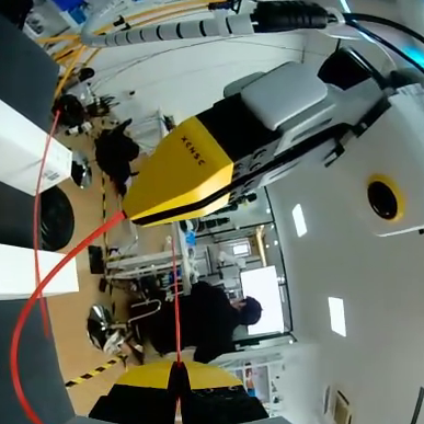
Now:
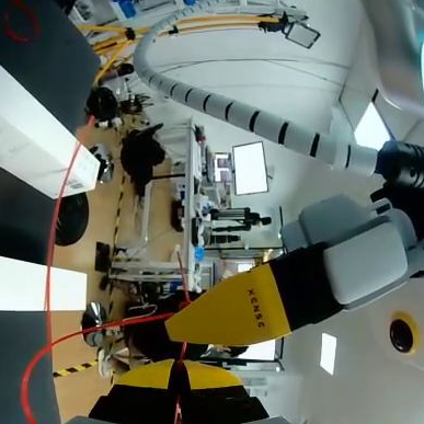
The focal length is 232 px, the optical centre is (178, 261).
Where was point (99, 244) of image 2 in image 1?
[90, 248]
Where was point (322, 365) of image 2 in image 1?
[334, 329]
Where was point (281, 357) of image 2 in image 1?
[292, 330]
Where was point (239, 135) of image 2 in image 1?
hidden
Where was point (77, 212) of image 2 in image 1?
[61, 215]
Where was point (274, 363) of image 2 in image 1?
[286, 336]
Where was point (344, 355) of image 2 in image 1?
[353, 313]
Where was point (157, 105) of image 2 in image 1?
[123, 104]
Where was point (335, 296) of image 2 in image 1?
[264, 123]
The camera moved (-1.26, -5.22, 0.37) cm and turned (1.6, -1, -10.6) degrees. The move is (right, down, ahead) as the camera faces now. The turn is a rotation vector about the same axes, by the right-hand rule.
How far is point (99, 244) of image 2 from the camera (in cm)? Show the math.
Match in image 1: (90, 248)
Lens distortion: too large to triangulate
Depth ≈ 185.6 cm
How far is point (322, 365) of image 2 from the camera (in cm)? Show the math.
Match in image 1: (334, 329)
Lens distortion: too large to triangulate
Depth ≈ 298.7 cm
